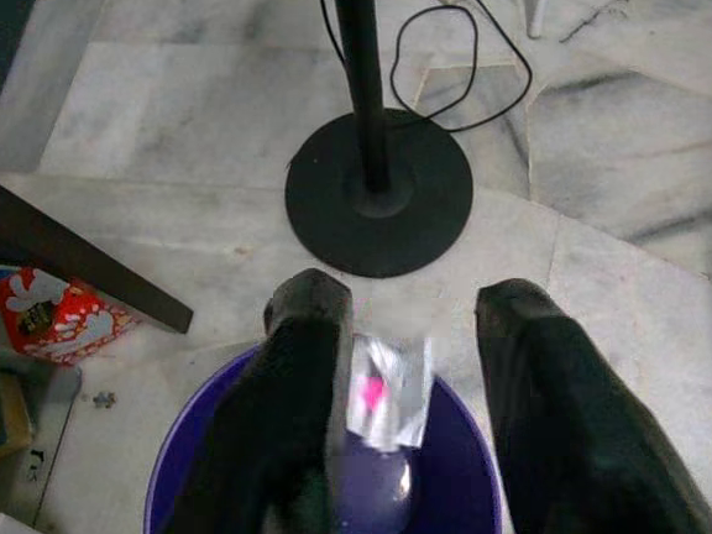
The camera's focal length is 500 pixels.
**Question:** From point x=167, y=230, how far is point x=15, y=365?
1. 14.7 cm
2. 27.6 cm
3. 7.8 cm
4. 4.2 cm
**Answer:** 2

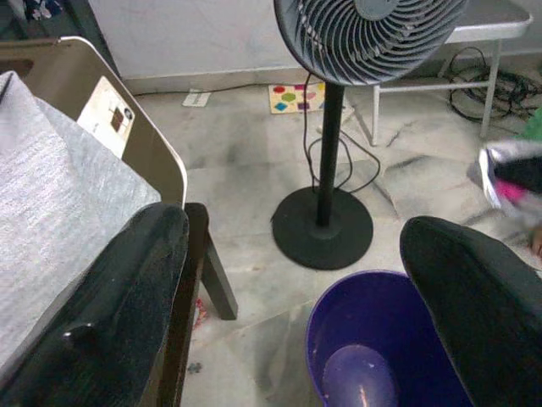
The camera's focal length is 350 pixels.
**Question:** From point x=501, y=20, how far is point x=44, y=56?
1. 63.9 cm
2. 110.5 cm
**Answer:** 2

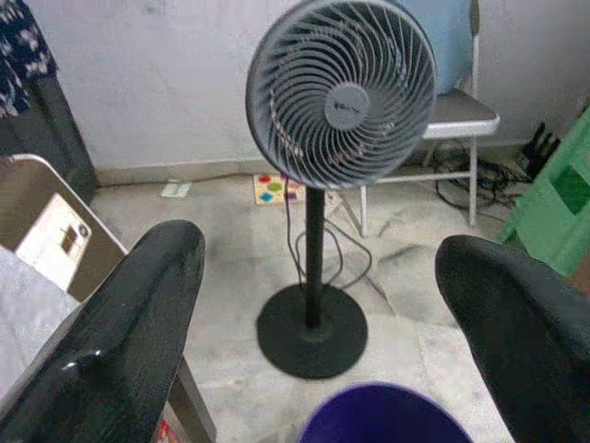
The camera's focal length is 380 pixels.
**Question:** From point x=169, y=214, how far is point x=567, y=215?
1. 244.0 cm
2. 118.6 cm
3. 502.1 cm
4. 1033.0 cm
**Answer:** 2

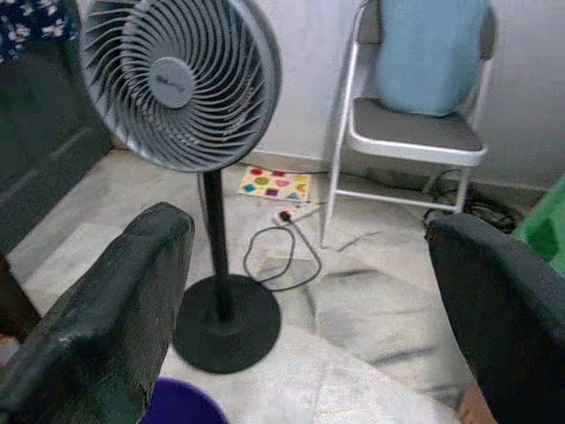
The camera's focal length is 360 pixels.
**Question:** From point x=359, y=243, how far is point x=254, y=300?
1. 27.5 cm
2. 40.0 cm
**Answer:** 2

